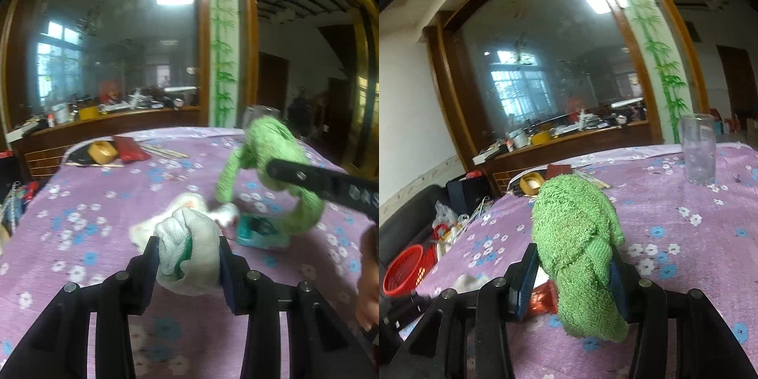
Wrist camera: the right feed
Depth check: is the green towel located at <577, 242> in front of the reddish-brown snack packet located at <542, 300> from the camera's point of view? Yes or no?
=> yes
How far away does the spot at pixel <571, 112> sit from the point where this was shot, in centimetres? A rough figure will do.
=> 95 centimetres
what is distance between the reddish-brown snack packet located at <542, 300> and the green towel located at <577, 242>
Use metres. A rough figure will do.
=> 0.14 metres
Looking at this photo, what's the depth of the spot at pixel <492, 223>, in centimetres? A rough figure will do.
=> 45 centimetres
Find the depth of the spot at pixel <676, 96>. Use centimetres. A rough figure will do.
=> 69 centimetres
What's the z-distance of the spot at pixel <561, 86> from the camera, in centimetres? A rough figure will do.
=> 90 centimetres
